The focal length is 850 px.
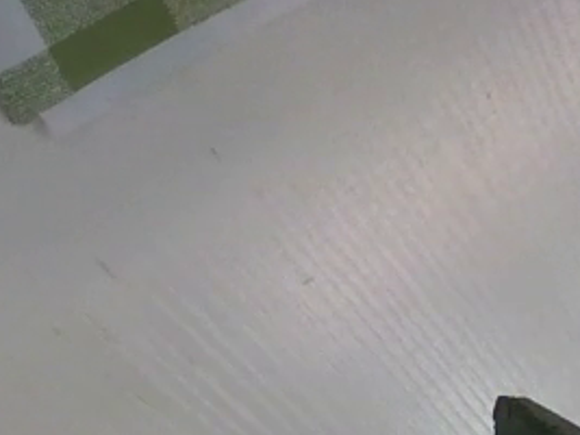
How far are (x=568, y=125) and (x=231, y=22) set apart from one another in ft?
0.284

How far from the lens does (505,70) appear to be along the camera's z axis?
198 mm

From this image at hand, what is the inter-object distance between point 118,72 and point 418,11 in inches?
2.56

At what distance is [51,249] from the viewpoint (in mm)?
181

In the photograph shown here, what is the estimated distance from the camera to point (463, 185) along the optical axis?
8.12 inches

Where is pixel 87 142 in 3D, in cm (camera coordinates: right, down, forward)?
(-4.2, -1.5, 17.5)

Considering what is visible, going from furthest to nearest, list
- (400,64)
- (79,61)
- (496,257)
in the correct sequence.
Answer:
1. (496,257)
2. (400,64)
3. (79,61)

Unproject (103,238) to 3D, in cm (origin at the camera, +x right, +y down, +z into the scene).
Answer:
(-4.1, 0.5, 18.4)

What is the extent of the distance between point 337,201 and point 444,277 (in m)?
0.038

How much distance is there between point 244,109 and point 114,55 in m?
0.030

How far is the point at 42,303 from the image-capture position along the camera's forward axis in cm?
18.5

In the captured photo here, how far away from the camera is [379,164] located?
197 millimetres

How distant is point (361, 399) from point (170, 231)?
0.236 ft

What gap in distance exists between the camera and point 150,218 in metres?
0.186

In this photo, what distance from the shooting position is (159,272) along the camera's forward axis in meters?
0.191

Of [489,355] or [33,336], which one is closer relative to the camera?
[33,336]

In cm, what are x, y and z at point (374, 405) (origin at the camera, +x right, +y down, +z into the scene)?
(2.3, 5.0, 22.3)

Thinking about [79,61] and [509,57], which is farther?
[509,57]

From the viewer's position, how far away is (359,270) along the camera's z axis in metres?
0.206

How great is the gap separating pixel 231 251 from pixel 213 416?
1.79 inches

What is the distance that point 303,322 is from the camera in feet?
0.680

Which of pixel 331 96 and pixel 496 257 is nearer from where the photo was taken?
pixel 331 96

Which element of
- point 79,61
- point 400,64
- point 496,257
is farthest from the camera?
point 496,257
